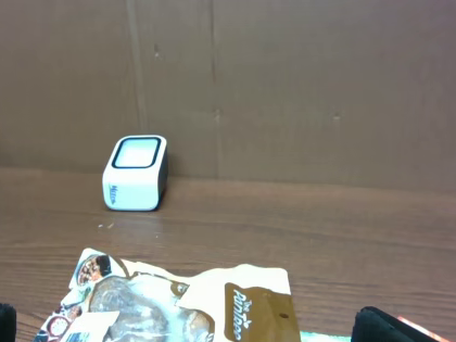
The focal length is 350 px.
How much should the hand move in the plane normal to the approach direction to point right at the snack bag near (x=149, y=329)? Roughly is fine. 33 mm left / 163 mm down
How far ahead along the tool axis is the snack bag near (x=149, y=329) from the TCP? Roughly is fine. about 158 mm
